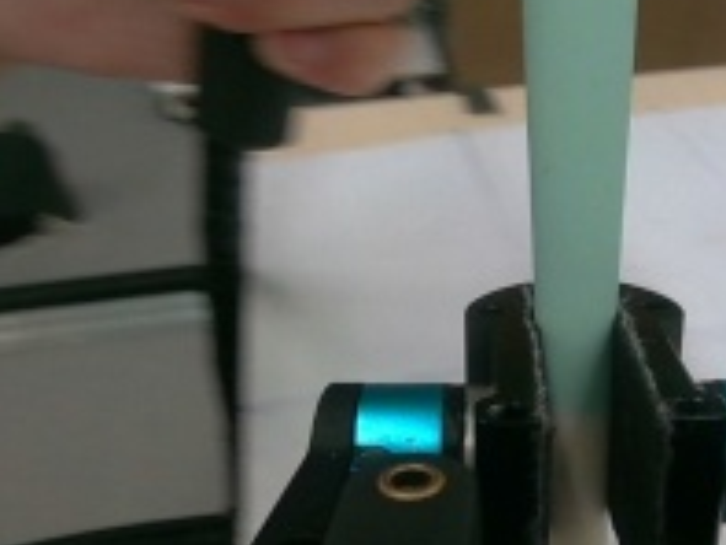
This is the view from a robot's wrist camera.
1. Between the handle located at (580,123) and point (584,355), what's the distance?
Approx. 0.028 metres.
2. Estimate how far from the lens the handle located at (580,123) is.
Approx. 0.082 metres.
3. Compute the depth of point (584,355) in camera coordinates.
Approx. 0.093 metres.
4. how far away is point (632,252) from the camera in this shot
Approx. 0.362 metres.
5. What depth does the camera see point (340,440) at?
Approx. 0.085 metres.
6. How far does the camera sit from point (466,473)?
Approx. 0.067 metres.
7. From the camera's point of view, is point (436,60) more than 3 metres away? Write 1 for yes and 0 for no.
0
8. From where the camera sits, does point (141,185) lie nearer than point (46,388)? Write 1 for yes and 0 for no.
0
